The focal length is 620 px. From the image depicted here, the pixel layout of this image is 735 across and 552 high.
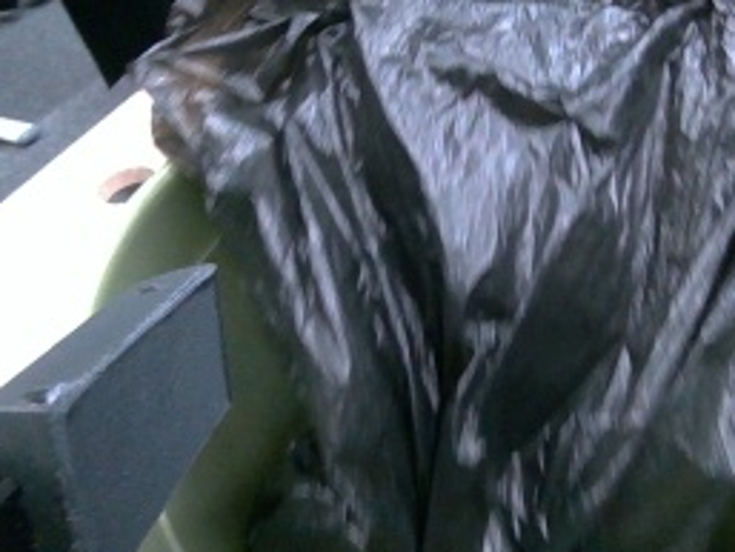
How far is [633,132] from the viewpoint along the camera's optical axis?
15.4 centimetres

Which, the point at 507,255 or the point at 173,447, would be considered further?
the point at 507,255

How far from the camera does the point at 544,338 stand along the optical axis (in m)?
0.151

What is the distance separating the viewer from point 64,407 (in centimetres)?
6.3

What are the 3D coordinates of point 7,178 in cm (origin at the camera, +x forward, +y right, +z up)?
(168.5, -90.6, 25.1)

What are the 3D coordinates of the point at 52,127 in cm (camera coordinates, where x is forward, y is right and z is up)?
(182.7, -86.8, 41.8)

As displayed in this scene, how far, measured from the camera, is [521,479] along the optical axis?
15.4cm

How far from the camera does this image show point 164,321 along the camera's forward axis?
80 millimetres

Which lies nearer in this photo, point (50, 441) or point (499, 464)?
point (50, 441)

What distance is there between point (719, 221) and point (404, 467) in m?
0.104

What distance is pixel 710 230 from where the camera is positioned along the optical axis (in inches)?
5.86

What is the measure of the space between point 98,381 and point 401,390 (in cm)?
10.7

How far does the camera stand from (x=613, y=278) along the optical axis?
0.149 metres

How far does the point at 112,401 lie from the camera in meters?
0.070

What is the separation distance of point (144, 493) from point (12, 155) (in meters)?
1.939

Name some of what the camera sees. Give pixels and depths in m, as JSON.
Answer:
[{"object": "green wall", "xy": [164, 241], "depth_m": 0.202}, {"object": "hanging bag", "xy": [516, 261], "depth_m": 0.152}]

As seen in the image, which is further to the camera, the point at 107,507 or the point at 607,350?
the point at 607,350
